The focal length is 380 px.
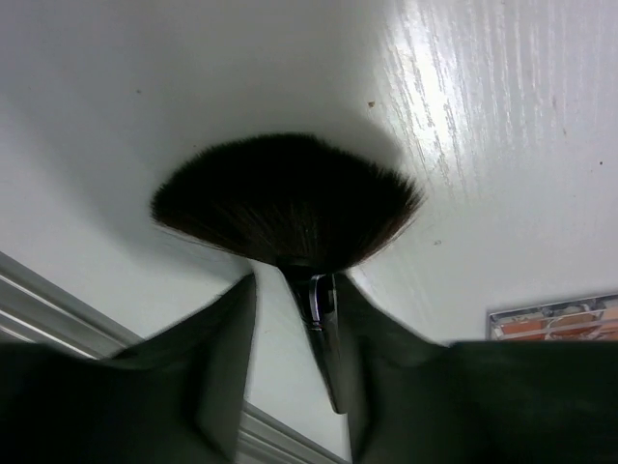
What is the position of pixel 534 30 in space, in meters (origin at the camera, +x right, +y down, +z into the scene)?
(0.050, -0.045, 0.084)

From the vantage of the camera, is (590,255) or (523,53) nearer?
(523,53)

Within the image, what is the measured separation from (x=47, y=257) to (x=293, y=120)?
10.8 centimetres

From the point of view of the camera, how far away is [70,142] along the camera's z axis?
10.4 cm

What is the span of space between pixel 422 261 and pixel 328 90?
7.5 centimetres

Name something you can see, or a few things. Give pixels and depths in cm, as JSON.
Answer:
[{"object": "black fan brush", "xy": [291, 207], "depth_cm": 11.3}]

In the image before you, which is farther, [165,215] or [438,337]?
[438,337]

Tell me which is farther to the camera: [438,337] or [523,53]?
[438,337]

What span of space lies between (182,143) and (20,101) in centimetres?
4.0

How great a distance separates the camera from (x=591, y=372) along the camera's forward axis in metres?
0.03

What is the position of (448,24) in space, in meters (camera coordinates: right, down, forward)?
(0.030, -0.046, 0.083)

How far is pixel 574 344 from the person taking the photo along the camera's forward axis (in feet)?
0.11

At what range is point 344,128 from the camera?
10.1cm

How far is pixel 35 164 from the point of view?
109 millimetres

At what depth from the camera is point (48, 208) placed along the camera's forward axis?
121 mm

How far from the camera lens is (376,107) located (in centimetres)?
9.7

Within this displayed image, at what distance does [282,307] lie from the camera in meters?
0.16

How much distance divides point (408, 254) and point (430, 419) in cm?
10.4
